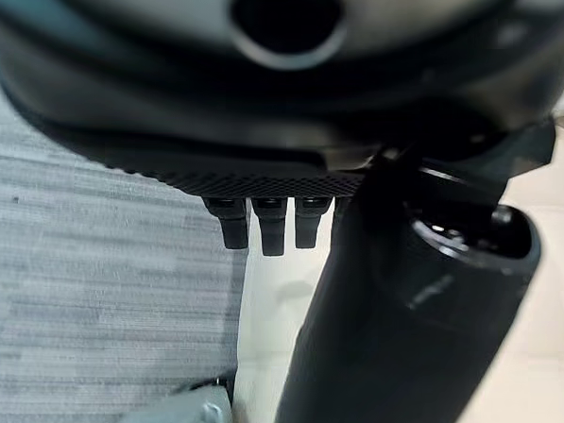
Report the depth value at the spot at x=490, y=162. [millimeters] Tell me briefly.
Maybe 62 mm.
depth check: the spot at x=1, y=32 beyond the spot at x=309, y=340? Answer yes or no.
No.
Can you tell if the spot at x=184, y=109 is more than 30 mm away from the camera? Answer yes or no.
Yes.
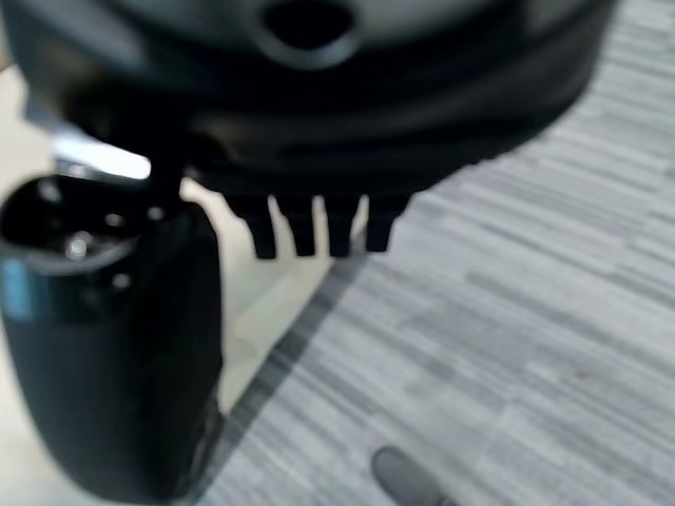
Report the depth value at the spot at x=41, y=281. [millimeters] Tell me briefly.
Maybe 59 mm.
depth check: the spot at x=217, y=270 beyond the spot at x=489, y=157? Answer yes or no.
Yes.
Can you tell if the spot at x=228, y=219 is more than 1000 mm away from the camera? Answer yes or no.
No.
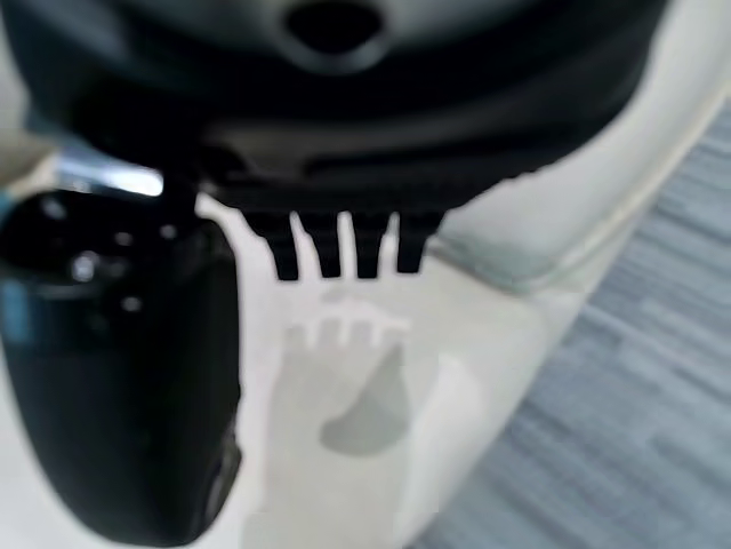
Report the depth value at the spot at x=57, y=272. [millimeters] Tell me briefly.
Maybe 61 mm.
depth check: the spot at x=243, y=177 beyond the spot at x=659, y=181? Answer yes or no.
No.
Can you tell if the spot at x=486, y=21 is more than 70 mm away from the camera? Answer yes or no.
No.
